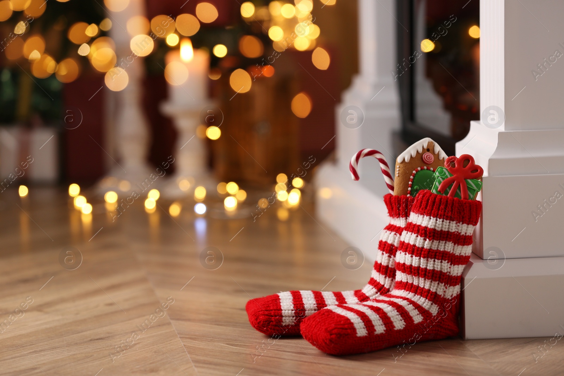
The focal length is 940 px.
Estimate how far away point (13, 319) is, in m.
1.29
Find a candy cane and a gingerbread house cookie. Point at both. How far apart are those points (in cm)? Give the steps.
Candy cane: at (382, 166), depth ≈ 130.0 cm
Gingerbread house cookie: at (417, 167), depth ≈ 124.4 cm
Offset in the image plane ≈ 4.0 cm
Depth offset = 130.0 − 124.4 = 5.6 cm
Straight-line distance = √(offset in the image plane² + depth offset²) = √(4.0² + 5.6²) = 6.9 cm
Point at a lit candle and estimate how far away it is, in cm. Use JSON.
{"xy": [187, 73], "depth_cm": 217.5}
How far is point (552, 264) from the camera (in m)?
1.19
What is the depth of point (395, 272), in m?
1.22
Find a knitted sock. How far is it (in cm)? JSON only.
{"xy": [412, 285], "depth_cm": 117.2}
